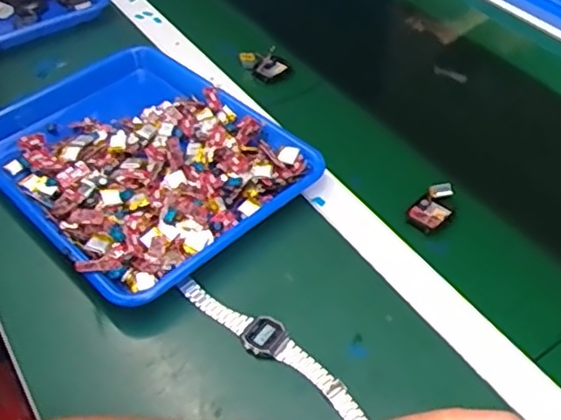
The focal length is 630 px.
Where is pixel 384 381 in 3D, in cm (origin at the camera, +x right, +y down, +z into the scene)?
(8.0, 13.2, 48.1)

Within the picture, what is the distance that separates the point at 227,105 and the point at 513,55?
32.40 inches

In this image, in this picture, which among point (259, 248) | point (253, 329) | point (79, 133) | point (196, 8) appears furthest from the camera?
point (196, 8)

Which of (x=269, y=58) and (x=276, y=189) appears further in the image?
(x=269, y=58)

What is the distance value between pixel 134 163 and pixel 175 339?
0.195 meters

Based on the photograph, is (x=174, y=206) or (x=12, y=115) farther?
(x=12, y=115)

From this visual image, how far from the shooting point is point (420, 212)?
0.588 m

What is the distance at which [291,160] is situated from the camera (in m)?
0.620

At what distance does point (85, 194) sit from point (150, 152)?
8.1cm

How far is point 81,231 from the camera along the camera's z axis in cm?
56.9

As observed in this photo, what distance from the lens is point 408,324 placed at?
1.667 ft

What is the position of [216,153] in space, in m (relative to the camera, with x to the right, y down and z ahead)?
(-0.064, -0.057, 0.635)

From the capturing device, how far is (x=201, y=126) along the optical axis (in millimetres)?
682

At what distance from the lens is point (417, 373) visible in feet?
1.586

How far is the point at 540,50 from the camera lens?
119.4cm

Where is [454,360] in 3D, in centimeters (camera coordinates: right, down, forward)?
(13.7, 11.9, 48.9)

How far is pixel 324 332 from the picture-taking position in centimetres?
51.3

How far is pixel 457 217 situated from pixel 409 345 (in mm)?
146

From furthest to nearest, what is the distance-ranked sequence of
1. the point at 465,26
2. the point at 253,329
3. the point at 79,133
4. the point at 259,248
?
1. the point at 465,26
2. the point at 79,133
3. the point at 259,248
4. the point at 253,329

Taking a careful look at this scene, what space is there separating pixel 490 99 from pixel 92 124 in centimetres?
97.0

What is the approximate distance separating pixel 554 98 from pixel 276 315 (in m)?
0.998

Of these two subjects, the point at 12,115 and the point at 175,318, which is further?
the point at 12,115

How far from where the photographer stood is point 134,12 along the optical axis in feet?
2.873
